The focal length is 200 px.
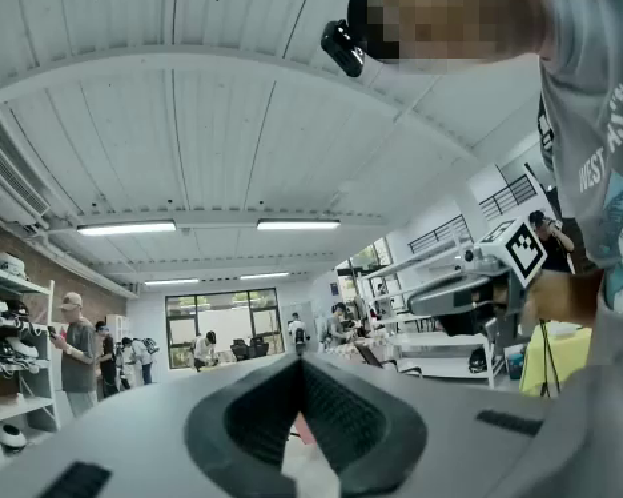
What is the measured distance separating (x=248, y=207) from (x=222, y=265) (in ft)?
6.931

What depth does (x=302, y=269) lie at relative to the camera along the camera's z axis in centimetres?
528.0

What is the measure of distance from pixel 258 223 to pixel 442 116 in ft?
7.955

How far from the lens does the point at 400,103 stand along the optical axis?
5.069 ft

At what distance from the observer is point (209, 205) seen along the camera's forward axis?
2419 mm

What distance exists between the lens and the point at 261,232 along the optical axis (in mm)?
3471

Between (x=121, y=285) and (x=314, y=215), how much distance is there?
214.41 inches

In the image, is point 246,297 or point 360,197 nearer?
point 360,197

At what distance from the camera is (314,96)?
1434mm

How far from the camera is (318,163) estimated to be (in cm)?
219.4

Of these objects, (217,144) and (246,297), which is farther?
(246,297)

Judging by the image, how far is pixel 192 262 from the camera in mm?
3920

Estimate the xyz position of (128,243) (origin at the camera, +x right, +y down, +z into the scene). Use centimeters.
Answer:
(-308.6, -13.1, 262.9)

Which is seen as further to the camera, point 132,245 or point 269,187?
point 132,245

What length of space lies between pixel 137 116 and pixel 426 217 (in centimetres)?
916.3

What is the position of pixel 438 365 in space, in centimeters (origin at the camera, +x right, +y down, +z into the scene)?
(193.0, 171.9, 247.4)

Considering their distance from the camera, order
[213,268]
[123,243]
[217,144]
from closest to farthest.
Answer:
[217,144]
[123,243]
[213,268]

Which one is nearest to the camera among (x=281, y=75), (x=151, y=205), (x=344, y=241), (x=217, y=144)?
(x=281, y=75)

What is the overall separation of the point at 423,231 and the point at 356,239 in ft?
15.953

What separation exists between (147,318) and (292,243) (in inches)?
176.29

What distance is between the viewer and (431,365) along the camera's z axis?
256.5 centimetres

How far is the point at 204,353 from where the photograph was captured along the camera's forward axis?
10.528ft

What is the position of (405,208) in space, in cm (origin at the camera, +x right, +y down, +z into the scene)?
(169.5, -73.8, 343.5)
